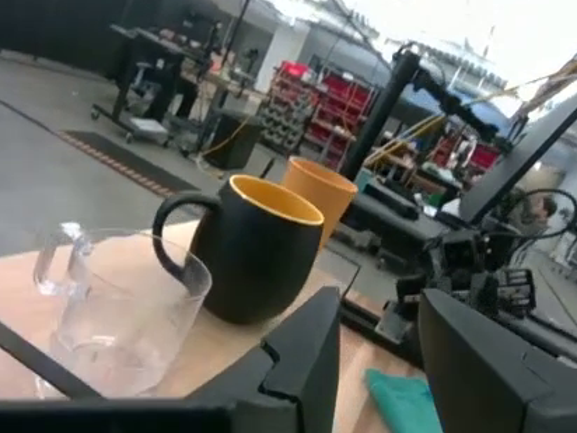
Q: Please compare point (304,51) and point (279,352) and say which is nearer to the camera. Answer in a sentence.
A: Of point (304,51) and point (279,352), the one in front from the camera's view is point (279,352).
Q: I need to know if the dark mug @ (255,248) is closer than 0.2 m to the camera.
A: no
Q: which one is more distant point (574,418) or point (314,131)
Answer in a sentence.
A: Of point (574,418) and point (314,131), the camera is farther from point (314,131).
Q: how far is it point (304,51) to the dark mug @ (255,248)
Answer in a sentence.
A: Point (304,51) and the dark mug @ (255,248) are 4.76 m apart.
Q: Which one is closer up, point (563,3) or point (56,257)? Answer in a sentence.
A: Looking at point (563,3) and point (56,257), the camera sits closer to point (56,257).
Q: Determine whether point (191,56) is positioned at a distance of less than 3 m from the camera.
A: no
